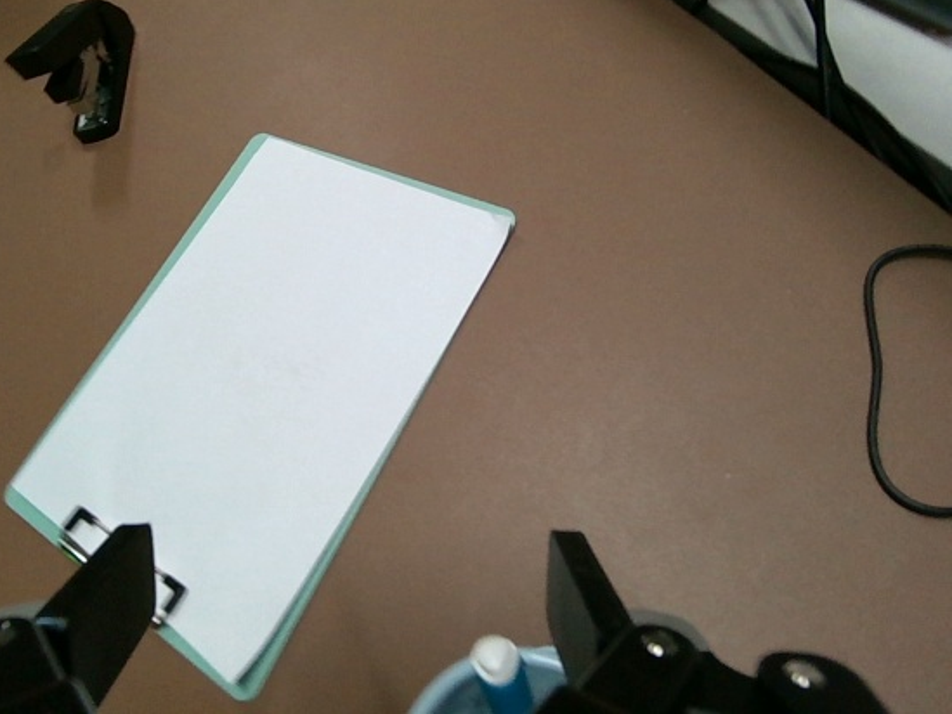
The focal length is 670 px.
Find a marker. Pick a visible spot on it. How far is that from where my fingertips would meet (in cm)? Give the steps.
Where the fingertips would meet: at (357, 545), depth: about 16.4 cm
Marker: at (495, 657), depth: about 21.0 cm
Forward = object depth - fingertip depth = 21.0 - 16.4 = 4.6 cm
Right of the fingertips: about 4.0 cm
Down from the fingertips: about 5.3 cm
Total distance = sqrt(forward^2 + right^2 + down^2) = sqrt(4.6^2 + 4.0^2 + 5.3^2) = 8.1 cm
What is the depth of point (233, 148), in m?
0.512
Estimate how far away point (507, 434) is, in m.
0.355
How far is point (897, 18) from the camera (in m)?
0.392
